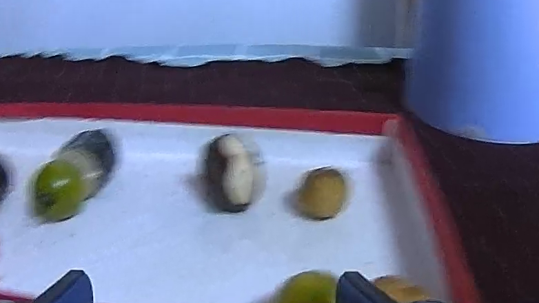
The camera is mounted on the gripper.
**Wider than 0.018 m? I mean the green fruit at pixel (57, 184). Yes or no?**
yes

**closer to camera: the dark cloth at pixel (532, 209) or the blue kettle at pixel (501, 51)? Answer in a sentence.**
The dark cloth is closer to the camera.

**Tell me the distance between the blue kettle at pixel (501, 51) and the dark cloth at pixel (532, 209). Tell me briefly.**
About 0.139 m apart.

